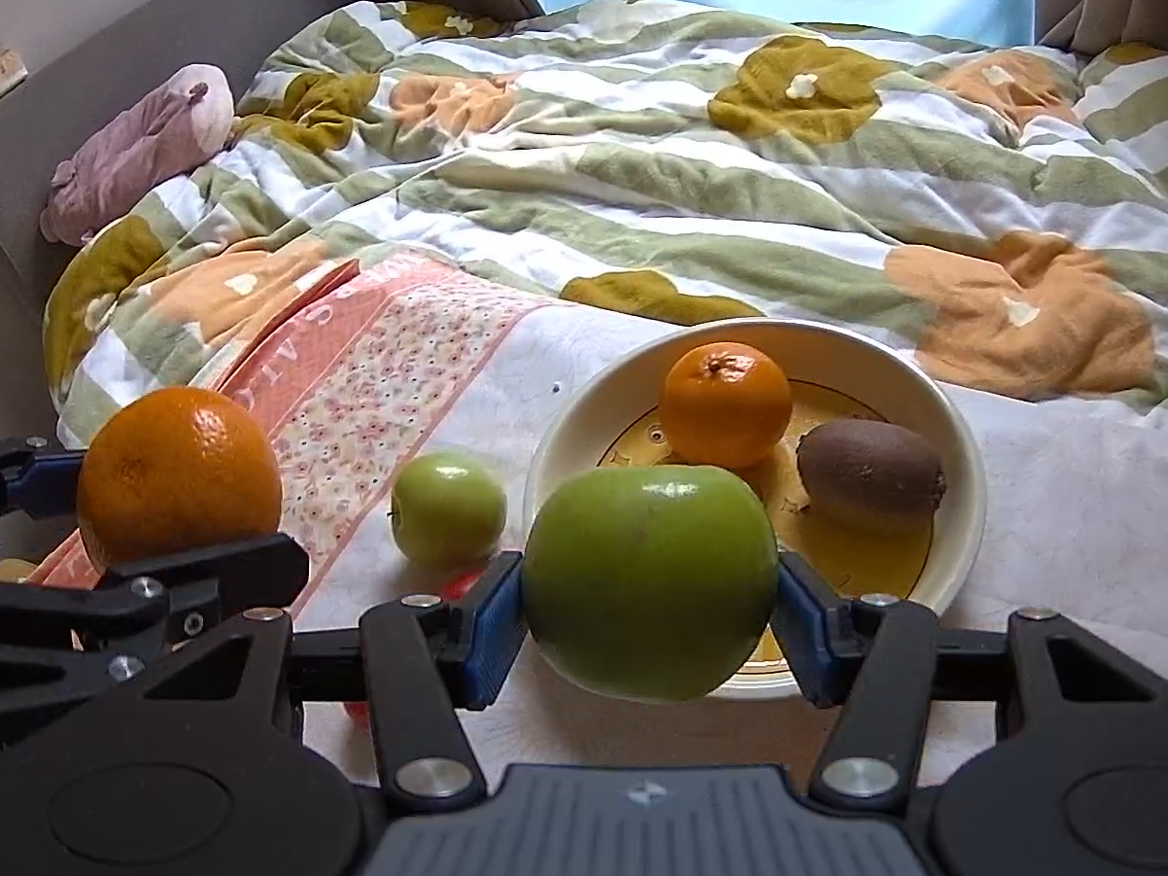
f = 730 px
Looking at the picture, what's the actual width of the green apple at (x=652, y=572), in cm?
4.4
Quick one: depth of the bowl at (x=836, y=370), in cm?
35.7
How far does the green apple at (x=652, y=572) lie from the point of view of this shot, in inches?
4.5
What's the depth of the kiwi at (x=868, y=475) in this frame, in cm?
28.4
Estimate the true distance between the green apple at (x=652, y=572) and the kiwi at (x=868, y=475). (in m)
0.192
